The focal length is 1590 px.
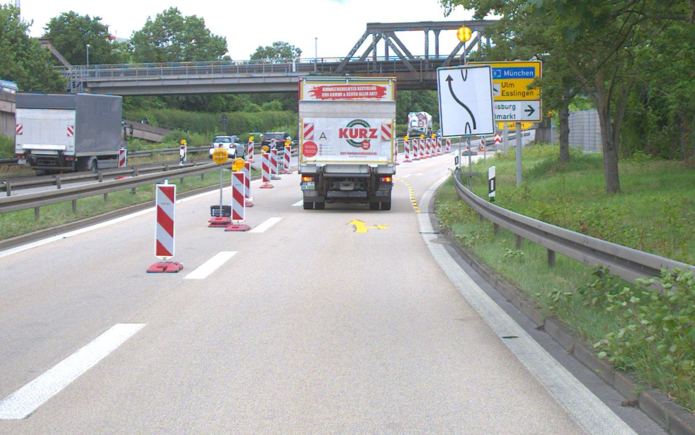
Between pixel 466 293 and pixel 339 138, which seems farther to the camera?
pixel 339 138

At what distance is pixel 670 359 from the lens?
10.6 m

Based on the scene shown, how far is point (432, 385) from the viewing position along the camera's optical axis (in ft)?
38.2

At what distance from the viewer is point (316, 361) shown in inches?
516

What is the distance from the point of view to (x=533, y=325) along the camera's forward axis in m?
16.2

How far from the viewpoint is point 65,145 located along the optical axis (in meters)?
63.8

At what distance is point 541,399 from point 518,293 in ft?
27.5

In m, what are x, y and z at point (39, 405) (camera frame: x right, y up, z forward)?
(-2.04, -1.23, 10.56)

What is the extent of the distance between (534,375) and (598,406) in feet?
5.29

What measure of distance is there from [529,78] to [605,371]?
133 ft

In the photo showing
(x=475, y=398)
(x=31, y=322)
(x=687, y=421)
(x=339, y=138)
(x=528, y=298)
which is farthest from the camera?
(x=339, y=138)

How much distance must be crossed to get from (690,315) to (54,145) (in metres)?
54.8

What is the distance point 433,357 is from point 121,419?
395 cm

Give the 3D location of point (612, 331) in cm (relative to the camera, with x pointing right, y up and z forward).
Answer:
(220, -94, 1318)

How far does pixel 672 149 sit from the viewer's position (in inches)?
2157

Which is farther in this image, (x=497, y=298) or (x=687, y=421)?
(x=497, y=298)

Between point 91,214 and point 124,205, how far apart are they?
12.8 feet

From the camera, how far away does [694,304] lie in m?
10.7

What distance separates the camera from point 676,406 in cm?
986

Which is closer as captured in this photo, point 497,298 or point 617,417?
point 617,417

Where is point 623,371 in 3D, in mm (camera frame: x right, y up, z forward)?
(1984, -1102, 11400)

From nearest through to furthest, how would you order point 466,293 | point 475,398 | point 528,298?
point 475,398
point 528,298
point 466,293

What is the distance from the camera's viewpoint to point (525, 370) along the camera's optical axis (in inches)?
493
